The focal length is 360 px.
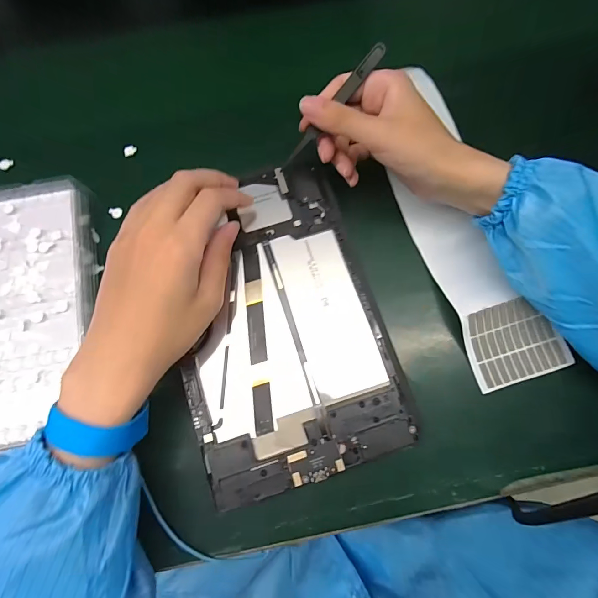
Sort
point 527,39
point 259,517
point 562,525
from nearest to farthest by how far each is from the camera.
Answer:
point 562,525, point 259,517, point 527,39

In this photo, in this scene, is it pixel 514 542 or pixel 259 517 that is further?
pixel 259 517

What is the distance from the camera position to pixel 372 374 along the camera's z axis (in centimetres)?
26.9

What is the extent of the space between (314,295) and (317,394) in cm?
7.6

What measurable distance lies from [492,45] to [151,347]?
60.2 cm

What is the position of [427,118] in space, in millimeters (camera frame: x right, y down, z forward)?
(92, -129, 259)

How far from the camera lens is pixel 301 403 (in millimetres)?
263

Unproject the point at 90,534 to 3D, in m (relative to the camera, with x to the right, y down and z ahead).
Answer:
(-0.116, 0.131, 0.202)

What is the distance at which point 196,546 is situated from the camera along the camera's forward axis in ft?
0.853

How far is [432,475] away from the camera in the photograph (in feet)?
0.897

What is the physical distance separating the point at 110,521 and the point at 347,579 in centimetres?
18.9

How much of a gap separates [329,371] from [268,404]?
0.167 ft

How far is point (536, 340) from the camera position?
0.295 metres

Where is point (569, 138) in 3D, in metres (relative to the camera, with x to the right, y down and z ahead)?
(0.341, -0.202, 0.457)

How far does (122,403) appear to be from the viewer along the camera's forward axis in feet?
0.705

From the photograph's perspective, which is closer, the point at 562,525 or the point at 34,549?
the point at 34,549

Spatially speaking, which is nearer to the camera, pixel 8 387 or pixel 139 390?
pixel 139 390

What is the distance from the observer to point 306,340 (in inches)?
10.86

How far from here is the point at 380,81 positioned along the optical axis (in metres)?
0.266

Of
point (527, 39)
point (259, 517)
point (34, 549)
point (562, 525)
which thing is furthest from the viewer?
point (527, 39)

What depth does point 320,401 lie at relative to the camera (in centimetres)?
26.2

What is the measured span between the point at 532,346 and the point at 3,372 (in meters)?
0.414

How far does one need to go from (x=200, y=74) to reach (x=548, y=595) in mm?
862
